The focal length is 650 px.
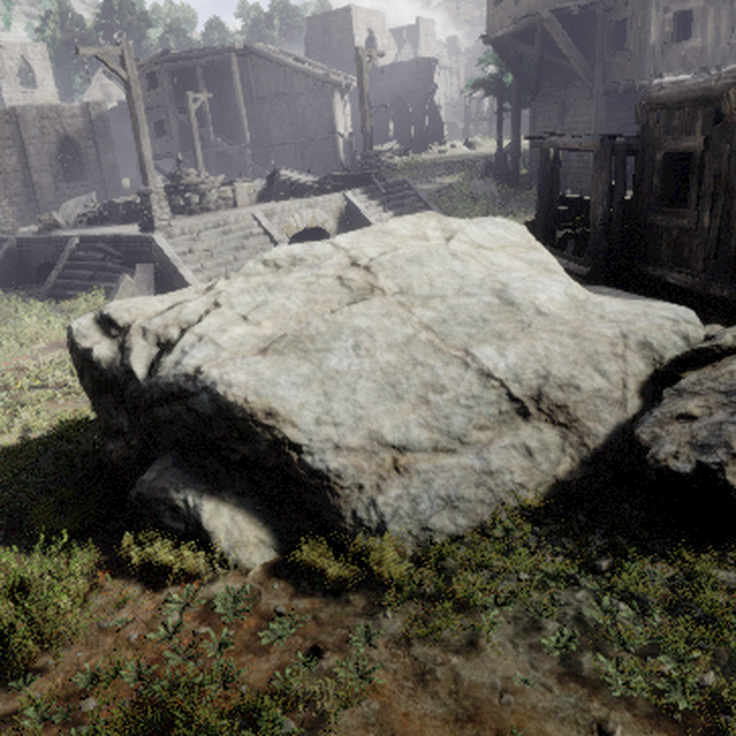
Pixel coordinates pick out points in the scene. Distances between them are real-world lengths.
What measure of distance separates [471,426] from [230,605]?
2.63 metres

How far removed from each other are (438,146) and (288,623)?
51.3 m

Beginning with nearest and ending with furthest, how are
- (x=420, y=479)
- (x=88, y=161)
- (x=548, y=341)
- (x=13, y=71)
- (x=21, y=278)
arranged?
(x=420, y=479) → (x=548, y=341) → (x=21, y=278) → (x=88, y=161) → (x=13, y=71)

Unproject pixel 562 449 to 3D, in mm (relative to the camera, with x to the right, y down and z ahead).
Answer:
(1717, 731, 6168)

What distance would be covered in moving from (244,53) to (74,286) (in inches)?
1090

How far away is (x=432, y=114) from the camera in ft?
177

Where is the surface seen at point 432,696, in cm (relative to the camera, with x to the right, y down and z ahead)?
(37, 200, 405)

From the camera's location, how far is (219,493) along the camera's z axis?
5.54 meters

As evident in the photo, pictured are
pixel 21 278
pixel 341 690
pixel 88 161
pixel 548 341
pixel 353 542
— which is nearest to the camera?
pixel 341 690

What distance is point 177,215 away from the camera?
68.9ft

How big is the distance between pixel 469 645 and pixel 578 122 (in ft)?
84.9

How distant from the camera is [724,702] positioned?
154 inches

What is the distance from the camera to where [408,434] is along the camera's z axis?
5.80 metres

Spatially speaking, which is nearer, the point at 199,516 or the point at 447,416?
the point at 199,516

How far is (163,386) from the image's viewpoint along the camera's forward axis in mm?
5666

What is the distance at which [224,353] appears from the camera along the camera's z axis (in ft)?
19.1

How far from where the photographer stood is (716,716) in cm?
378

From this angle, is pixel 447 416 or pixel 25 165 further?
pixel 25 165

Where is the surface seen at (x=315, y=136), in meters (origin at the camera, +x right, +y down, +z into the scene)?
(-3.42, -14.28, 39.86)

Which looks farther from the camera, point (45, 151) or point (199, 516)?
point (45, 151)

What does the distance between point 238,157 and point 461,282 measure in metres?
35.2

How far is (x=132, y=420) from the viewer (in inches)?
241

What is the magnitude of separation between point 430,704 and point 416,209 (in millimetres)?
21848
